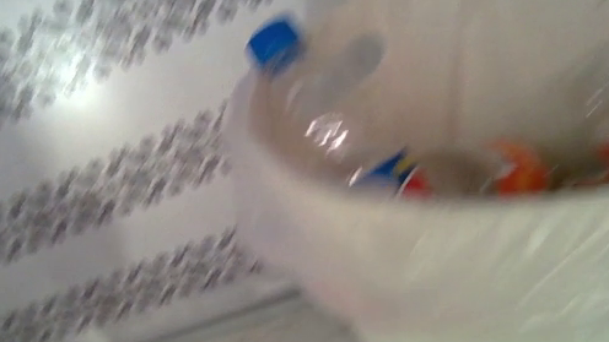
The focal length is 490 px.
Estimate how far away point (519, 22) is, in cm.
32.3
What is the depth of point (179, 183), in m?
0.491
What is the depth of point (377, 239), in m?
0.163
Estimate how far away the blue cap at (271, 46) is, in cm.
25.4
